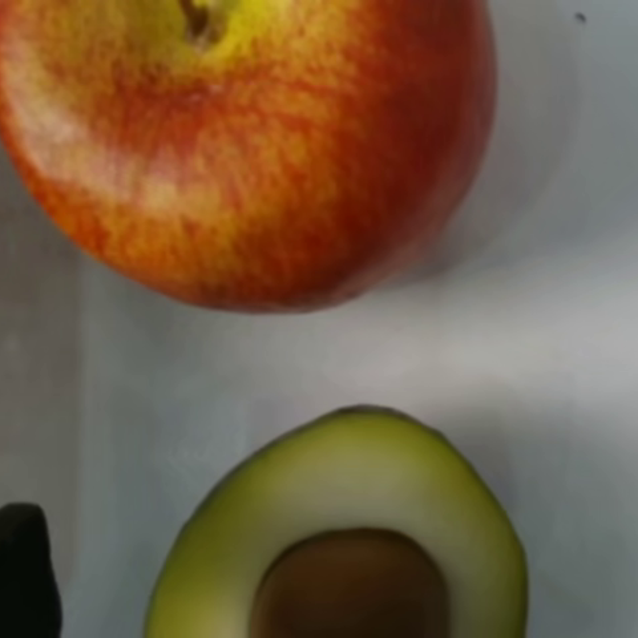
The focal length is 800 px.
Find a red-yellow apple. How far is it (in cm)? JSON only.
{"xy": [237, 148], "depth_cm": 10.3}
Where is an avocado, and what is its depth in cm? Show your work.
Pixel: (343, 533)
Edge pixels: (188, 522), (509, 522)
Size in the image = 509 - 188 = 321 px
True size ~ 5.3 cm
Depth = focal length * true size / size in the image = 800 * 5.3 / 321 = 13.2 cm
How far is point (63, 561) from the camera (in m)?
0.177
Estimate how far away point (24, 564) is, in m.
0.110
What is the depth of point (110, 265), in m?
0.117
